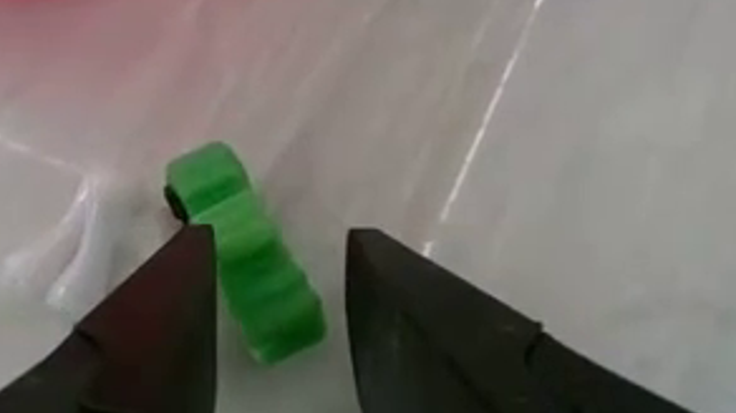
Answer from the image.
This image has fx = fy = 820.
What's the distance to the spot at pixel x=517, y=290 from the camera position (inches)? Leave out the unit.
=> 4.8
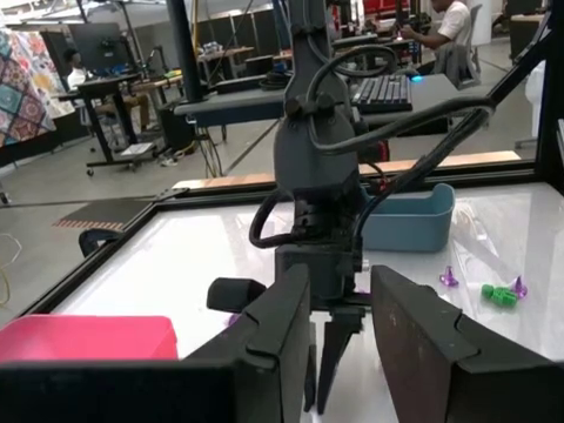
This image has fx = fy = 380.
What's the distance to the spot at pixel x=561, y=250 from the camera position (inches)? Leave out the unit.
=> 17.3
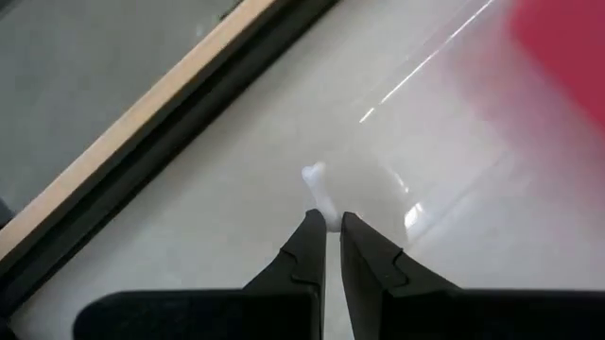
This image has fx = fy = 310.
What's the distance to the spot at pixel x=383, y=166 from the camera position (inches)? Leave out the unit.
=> 7.2
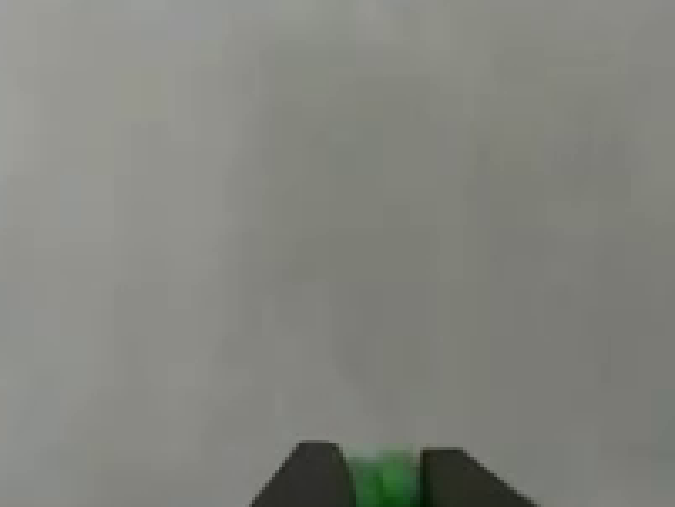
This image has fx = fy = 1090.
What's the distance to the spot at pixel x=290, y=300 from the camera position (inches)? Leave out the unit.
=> 6.1
